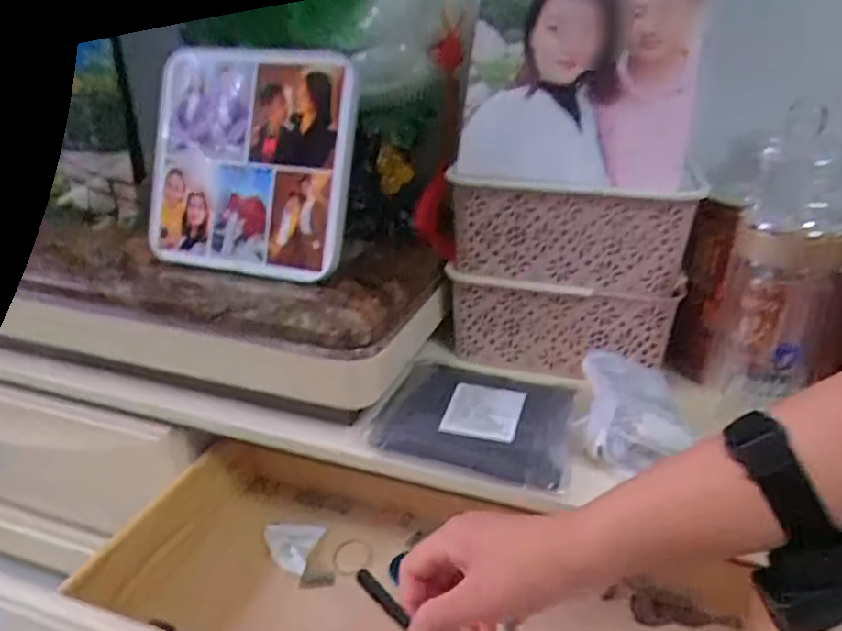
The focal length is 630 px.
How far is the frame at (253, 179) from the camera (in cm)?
57.4
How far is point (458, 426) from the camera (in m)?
0.533
